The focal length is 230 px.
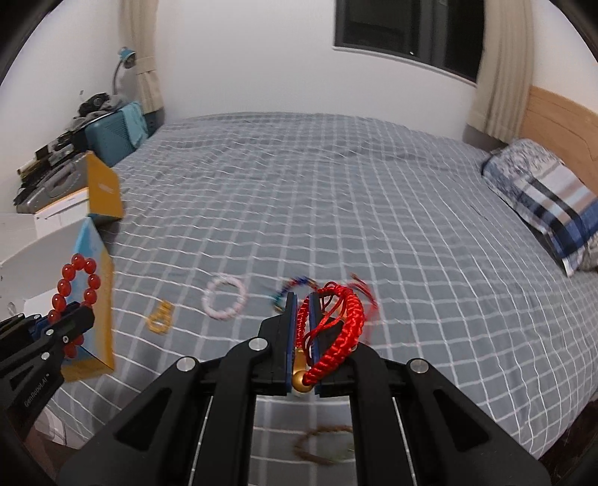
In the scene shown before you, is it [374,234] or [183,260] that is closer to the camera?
[183,260]

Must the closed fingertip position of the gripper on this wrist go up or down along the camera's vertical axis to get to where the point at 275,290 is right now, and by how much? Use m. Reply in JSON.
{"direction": "down", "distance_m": 0.032}

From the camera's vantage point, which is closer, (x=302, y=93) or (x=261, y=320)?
(x=261, y=320)

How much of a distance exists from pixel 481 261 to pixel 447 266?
0.334 feet

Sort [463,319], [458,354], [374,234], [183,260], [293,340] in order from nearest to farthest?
[293,340]
[458,354]
[463,319]
[183,260]
[374,234]

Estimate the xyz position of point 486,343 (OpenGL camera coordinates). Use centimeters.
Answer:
(28.5, -15.7, -25.2)

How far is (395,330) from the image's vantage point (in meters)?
0.284

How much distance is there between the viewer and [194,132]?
89.6 centimetres

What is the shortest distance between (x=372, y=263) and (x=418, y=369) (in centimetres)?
32.5

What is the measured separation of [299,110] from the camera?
1012mm

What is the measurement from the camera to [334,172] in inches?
27.00

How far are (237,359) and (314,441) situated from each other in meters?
0.200

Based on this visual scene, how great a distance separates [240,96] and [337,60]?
0.517 meters

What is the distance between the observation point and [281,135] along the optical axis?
0.876 metres

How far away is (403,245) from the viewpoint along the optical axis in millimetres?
423

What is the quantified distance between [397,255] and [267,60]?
1071 millimetres

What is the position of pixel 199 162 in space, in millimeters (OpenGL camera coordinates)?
(-376, 286, -717)

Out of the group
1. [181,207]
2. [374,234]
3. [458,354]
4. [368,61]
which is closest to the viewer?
[458,354]

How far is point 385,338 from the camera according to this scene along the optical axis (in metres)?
0.276

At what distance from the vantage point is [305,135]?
0.872 metres

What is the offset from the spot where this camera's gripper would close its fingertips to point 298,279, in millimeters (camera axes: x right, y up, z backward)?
(-12, -17, -214)

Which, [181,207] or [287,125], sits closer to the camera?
[181,207]

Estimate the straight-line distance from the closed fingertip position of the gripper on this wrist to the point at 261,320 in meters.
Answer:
0.184

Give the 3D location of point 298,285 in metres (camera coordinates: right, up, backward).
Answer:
(-0.011, -0.062, -0.339)

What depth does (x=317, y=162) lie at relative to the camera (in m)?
0.734

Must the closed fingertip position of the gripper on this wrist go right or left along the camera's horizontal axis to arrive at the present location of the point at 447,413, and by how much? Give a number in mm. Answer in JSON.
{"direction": "right", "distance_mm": 42}

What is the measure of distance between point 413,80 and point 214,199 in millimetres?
1084
